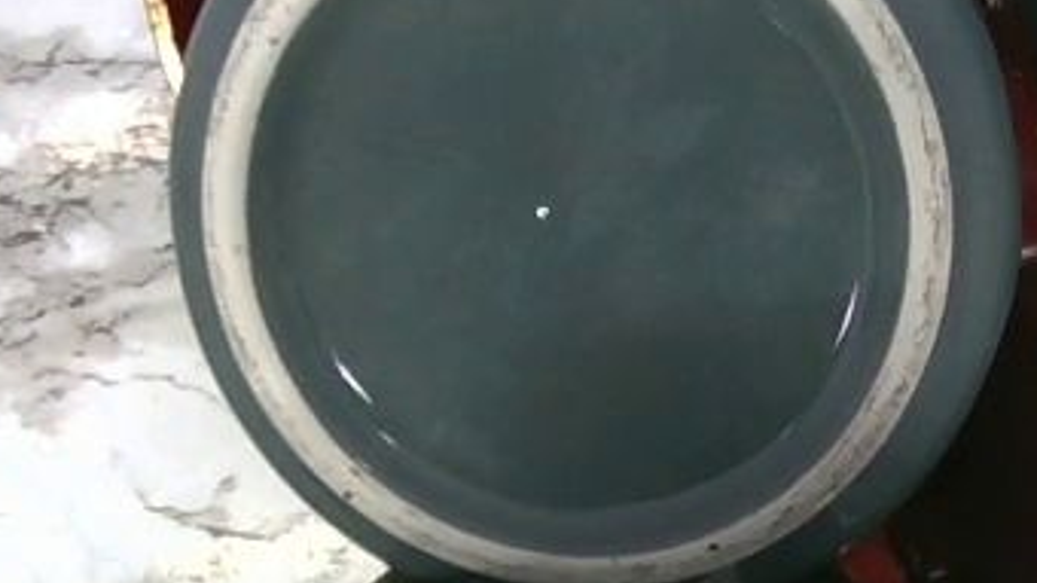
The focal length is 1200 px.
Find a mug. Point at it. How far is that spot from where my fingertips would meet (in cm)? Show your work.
Where the fingertips would meet: at (614, 580), depth: about 14.9 cm
Mug: at (599, 199), depth: about 10.9 cm
Ahead = object depth - fingertip depth = 10.9 - 14.9 = -4.0 cm
Right of the fingertips: about 0.0 cm
Down from the fingertips: about -4.0 cm
Total distance = sqrt(ahead^2 + right^2 + down^2) = sqrt((-4.0)^2 + 0.0^2 + (-4.0)^2) = 5.7 cm
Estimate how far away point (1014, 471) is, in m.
0.137
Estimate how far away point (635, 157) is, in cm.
10.7
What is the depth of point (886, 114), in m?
0.104
